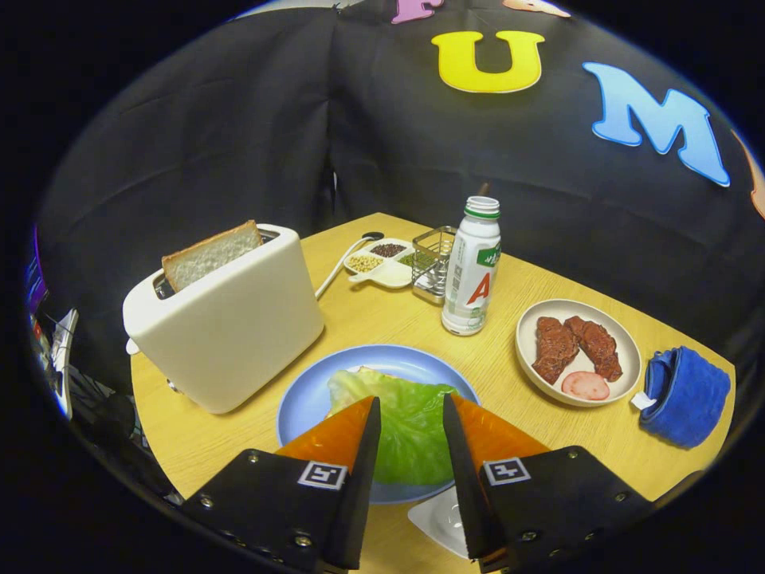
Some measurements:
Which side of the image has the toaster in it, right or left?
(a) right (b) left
b

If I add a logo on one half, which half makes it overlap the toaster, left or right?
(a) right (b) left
b

